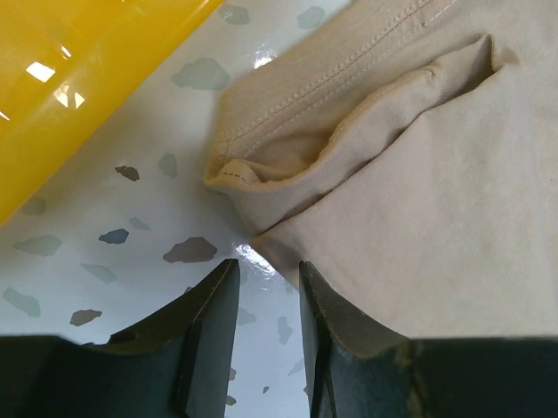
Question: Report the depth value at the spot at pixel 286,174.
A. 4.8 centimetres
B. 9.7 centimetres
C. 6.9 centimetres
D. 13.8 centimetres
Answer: D

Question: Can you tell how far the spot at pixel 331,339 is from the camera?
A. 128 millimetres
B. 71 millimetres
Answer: B

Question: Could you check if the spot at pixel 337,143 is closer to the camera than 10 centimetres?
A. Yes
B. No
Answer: B

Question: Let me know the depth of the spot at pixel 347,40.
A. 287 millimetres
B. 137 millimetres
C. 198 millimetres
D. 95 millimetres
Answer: B

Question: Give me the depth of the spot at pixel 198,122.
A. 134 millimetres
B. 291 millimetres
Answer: A

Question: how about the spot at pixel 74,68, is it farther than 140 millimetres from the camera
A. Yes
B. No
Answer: B

